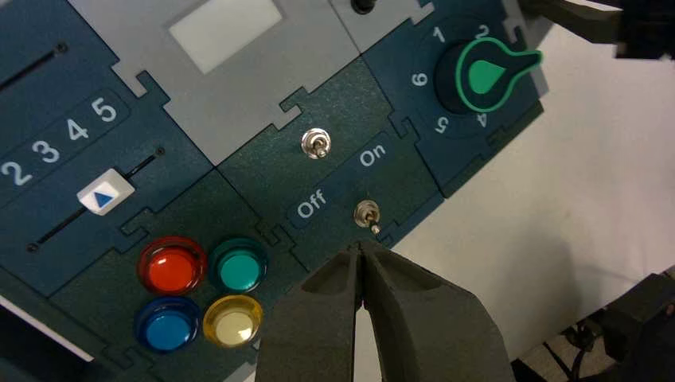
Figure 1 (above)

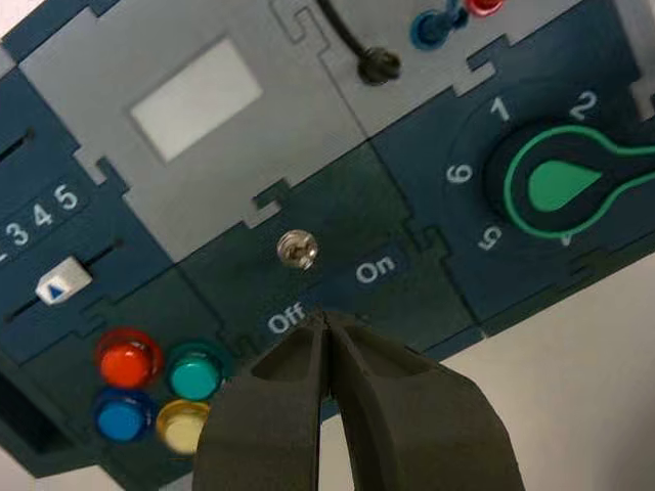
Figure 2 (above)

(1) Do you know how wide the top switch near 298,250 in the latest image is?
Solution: 18 mm
